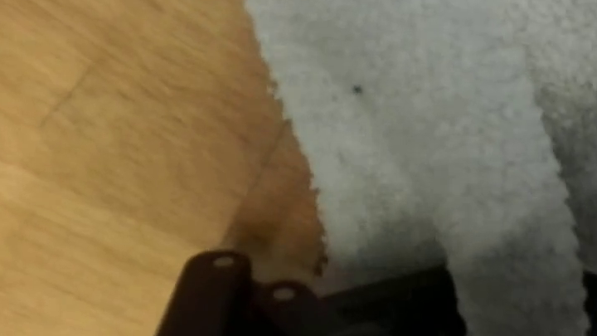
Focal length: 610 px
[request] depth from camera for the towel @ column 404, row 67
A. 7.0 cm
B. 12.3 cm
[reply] B.
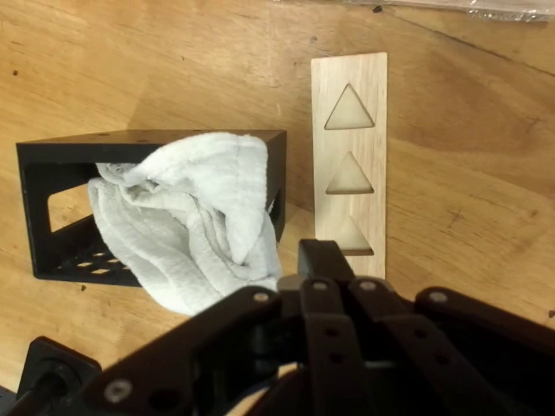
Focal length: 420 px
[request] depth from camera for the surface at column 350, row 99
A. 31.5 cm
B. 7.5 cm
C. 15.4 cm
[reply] A.
